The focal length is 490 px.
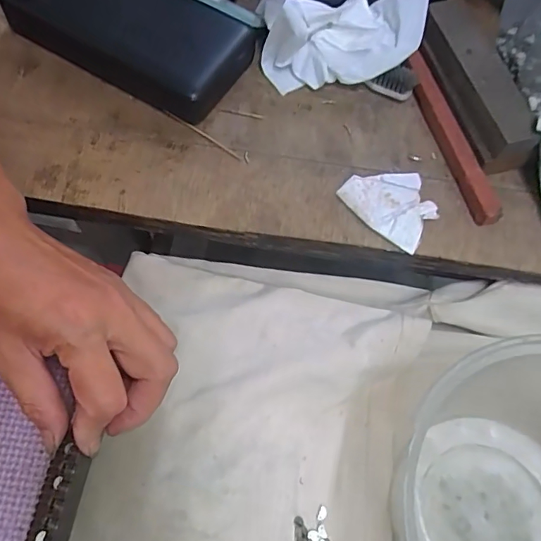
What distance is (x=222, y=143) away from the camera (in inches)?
11.62

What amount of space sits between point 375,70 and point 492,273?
0.454 feet

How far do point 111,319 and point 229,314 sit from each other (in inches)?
3.17

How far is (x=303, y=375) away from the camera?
0.849ft

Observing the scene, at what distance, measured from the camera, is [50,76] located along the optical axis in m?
0.303

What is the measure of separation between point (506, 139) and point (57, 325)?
0.809 feet

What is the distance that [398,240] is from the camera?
0.911 ft

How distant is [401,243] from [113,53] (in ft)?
0.662

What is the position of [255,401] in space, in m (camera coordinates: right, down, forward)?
(-0.009, 0.069, 0.256)

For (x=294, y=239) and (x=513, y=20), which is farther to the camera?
(x=513, y=20)

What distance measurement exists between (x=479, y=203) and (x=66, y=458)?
0.253m

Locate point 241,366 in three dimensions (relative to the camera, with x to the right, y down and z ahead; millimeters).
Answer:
(-16, 52, 263)

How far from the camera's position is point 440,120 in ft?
1.017

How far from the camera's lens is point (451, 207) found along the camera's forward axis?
0.964 feet

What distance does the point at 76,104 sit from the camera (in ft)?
0.976

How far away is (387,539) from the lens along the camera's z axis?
0.254 metres

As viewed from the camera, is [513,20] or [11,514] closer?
[11,514]

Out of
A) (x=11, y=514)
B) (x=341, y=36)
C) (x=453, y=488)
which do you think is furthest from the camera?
(x=341, y=36)

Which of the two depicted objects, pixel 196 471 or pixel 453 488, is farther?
pixel 453 488

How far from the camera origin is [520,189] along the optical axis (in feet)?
0.994

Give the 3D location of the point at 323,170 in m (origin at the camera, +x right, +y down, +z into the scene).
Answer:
(0.031, -0.060, 0.294)

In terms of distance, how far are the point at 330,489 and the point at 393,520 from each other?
36 millimetres

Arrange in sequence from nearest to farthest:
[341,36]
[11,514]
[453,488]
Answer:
[11,514] → [453,488] → [341,36]
